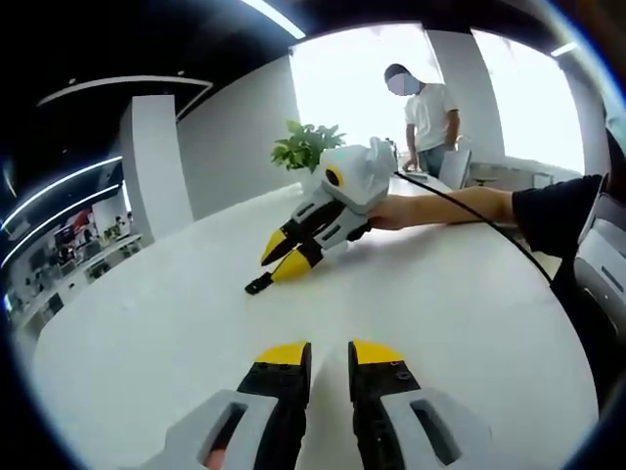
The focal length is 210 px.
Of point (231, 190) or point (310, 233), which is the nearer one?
point (310, 233)

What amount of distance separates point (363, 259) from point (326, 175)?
0.381ft

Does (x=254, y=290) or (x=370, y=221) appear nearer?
(x=254, y=290)

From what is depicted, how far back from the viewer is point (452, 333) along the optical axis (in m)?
0.127

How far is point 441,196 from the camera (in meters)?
0.278

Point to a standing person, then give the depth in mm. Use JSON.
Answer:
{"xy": [430, 113], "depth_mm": 1066}

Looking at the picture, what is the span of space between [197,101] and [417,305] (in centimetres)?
373.9

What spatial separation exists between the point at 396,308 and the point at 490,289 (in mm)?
104

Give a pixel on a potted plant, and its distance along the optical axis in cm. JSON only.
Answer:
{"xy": [308, 147], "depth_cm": 82.4}

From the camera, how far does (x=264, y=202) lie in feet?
3.123

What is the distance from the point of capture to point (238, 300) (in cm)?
22.6

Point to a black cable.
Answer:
[469,211]

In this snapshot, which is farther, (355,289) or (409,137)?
(409,137)

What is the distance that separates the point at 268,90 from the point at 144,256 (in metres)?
2.394

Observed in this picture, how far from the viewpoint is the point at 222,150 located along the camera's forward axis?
2.451 meters

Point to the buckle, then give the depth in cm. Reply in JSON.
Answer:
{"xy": [258, 285], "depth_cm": 23.8}

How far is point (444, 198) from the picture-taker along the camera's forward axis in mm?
279

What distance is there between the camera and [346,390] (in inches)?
4.27

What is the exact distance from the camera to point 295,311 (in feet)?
0.632

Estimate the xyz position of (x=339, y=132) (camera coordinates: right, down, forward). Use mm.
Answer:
(78, -515, 842)

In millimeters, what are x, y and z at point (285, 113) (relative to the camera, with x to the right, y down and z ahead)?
(-440, -1554, 2039)
